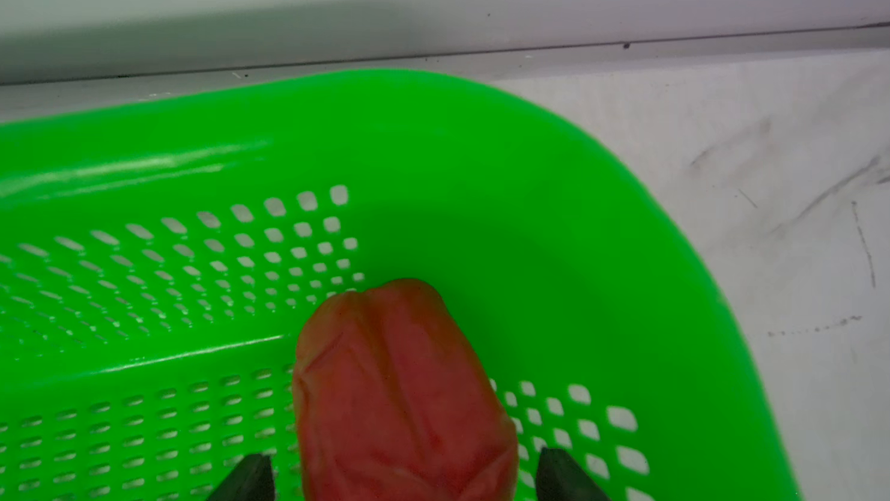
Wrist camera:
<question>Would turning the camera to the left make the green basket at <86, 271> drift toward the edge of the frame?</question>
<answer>no</answer>
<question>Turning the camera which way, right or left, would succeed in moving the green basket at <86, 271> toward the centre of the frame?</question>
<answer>left</answer>
